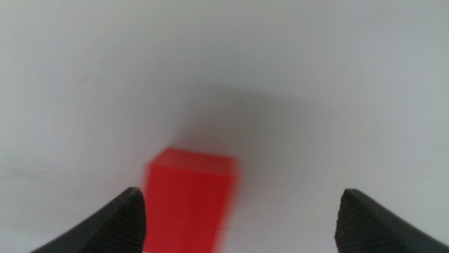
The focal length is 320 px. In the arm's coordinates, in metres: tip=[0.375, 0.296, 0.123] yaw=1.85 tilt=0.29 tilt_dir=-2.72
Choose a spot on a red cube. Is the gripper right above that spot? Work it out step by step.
Red cube: at (191, 183)
Spot straight below the gripper: (240, 162)
Gap right in the picture ≈ -0.027 m
Gap up in the picture ≈ -0.003 m
Picture right, in the arm's axes = (cos(yaw), sin(yaw)) = (cos(1.85), sin(1.85)) = (-0.276, 0.961)
Picture up, in the arm's axes = (-sin(yaw), cos(yaw)) = (-0.961, -0.276)
Move = gap right × picture right + gap up × picture up = -0.027 × (-0.276, 0.961) + (-0.003) × (-0.961, -0.276) = (0.010, -0.025) m
New position = tip + move = (0.375, 0.296) + (0.010, -0.025) = (0.385, 0.271) m
Distance to move = √(0.010² + (-0.025)²) = 0.027 m
Lined up (within 0.02 m)? 0.027 ≥ 0.02, so no
